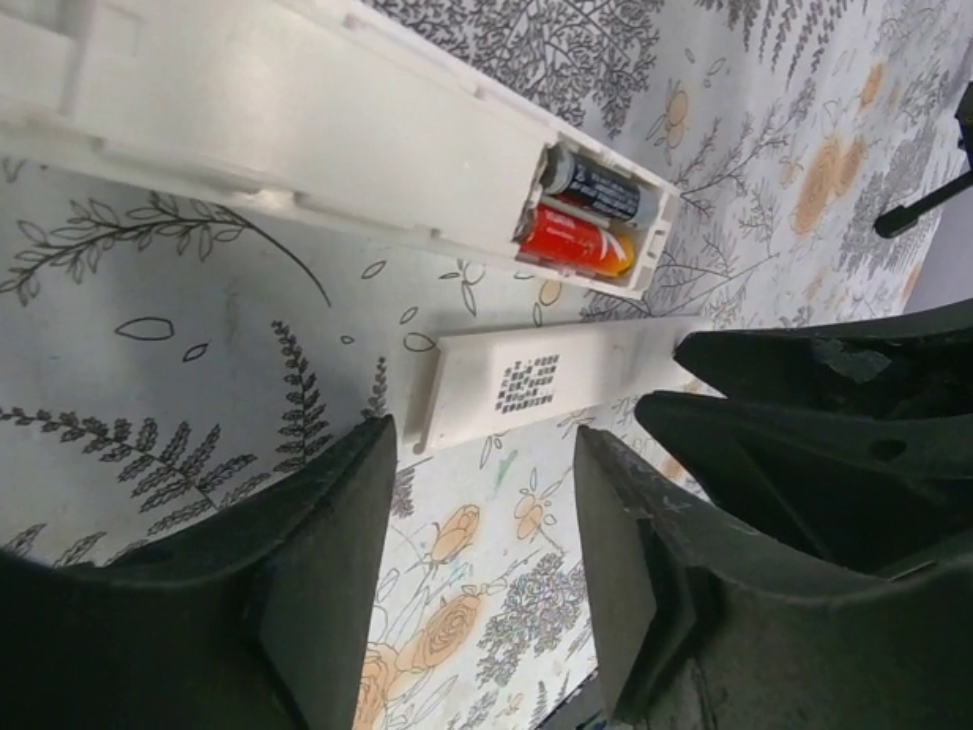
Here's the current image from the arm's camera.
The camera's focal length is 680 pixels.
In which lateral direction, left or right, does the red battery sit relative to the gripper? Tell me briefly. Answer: The lateral correction needed for the red battery is to the right.
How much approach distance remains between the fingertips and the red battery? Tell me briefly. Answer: The gripper's remaining advance to be level with the red battery is 1.0 inches.
